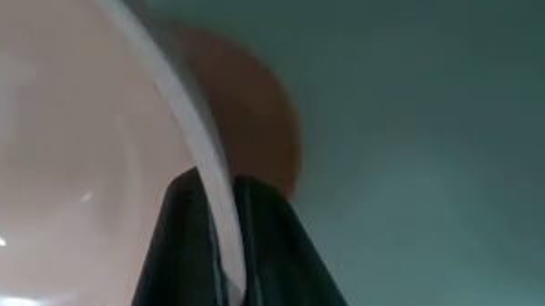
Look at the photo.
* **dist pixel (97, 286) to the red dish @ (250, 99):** 141 millimeters.
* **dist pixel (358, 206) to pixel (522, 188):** 69 millimeters.
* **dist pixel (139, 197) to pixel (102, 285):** 29 millimeters.
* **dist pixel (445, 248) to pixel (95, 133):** 177 millimeters.
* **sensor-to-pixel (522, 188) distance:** 278 millimeters.
